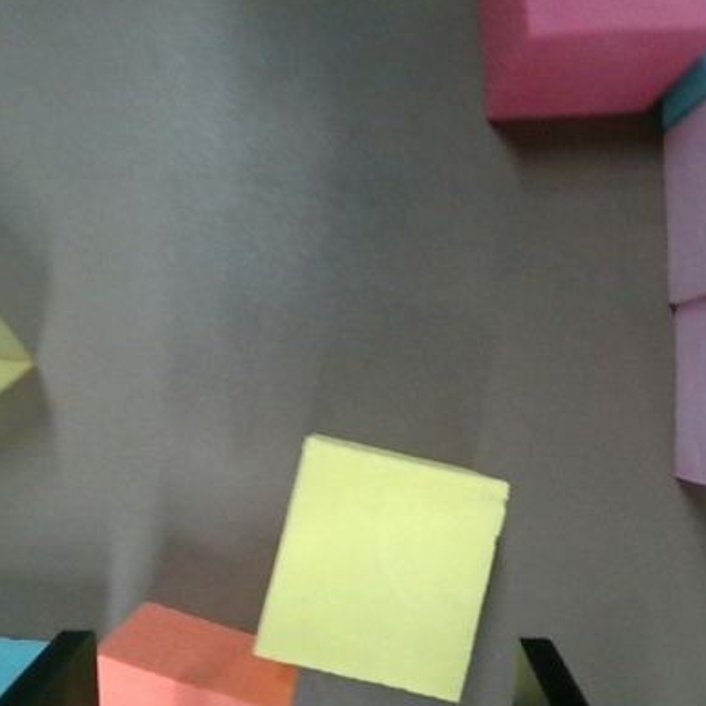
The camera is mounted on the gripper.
Prompt: With scissors working down from the picture's top, which of the yellow block @ (388, 544) or the red block @ (588, 37) do they reach first? Answer in JSON.
Response: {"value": "the red block"}

Prompt: If the arm reached for the image centre instead of the red block @ (588, 37), which way would it be off from the red block @ (588, 37), right or left? Answer in JSON.
Response: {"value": "left"}

Prompt: Which side of the frame, left or right, would you cut away to lose the yellow block @ (388, 544) while keeping the red block @ (588, 37)? Answer in JSON.
Response: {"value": "left"}

